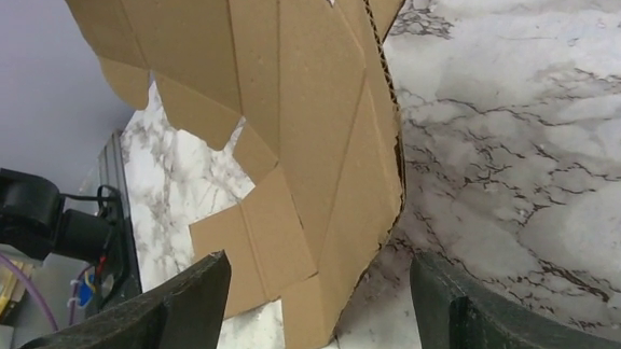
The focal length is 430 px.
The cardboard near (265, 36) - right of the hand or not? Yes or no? No
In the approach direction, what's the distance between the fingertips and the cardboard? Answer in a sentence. Looking down the gripper's axis, the fingertips are behind the cardboard by 13.0 cm.
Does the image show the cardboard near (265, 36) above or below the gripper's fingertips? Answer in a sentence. The cardboard near (265, 36) appears above the gripper's fingertips in the image.
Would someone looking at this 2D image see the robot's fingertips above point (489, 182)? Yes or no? No.
